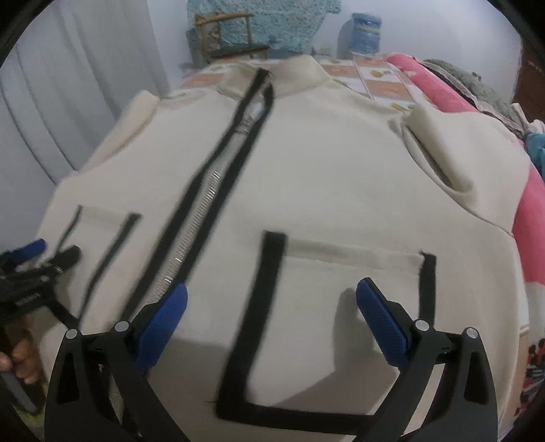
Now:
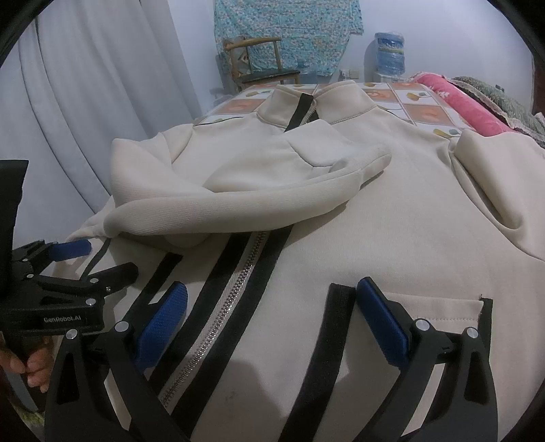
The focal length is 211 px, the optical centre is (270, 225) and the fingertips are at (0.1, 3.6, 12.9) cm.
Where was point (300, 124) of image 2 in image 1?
[255, 95]
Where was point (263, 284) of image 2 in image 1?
[206, 234]
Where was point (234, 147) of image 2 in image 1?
[192, 119]
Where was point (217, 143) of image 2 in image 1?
[177, 116]
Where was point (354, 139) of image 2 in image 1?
[305, 109]
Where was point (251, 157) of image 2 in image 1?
[203, 127]
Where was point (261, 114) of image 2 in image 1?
[220, 87]
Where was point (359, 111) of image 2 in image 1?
[313, 84]
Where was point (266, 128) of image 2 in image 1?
[223, 100]
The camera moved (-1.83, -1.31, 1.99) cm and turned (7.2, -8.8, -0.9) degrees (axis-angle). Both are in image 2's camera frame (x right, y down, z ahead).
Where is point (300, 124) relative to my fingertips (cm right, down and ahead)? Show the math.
Same point in image 1: (255, 95)
Lens distortion: too large to triangulate
Estimated depth ≈ 25.5 cm
Right of the camera ≈ 4.1 cm
Down from the camera ≈ -13.5 cm
From the fingertips = (right, down, depth) - fingertips = (4.1, -13.5, 25.5) - (0.1, 3.6, 12.9) = (4.0, -17.1, 12.6) cm
Would closing now pinch that exact spot? no
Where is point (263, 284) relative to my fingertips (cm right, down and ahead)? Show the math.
Same point in image 1: (206, 234)
Lens distortion: small
With the camera's turn undone = (206, 234) rotated by (-7.2, 8.8, 0.9) degrees = (239, 259)
Shift in y = 259 - 284 = -25 px
Pixels from centre = 259 - 225 = 34 px
Depth = (focal length · move down - pixels from centre · move ahead) / shift = (211 · (-1.31) - 34 · 1.99) / (-25) = (-276.41 - 67.66) / (-25) = -344.07 / (-25) = 13.8 cm
Right of the camera = (x - centre x) · depth / focal length = (263 - 270) · 13.8 / 211 = -0.5 cm
Down from the camera = (y - centre y) · depth / focal length = (284 - 225) · 13.8 / 211 = 3.9 cm
From the fingertips = (right, down, depth) - fingertips = (-0.5, 3.9, 13.8) - (0.1, 3.6, 12.9) = (-0.6, 0.3, 0.9) cm
Would closing now pinch that exact spot? maybe
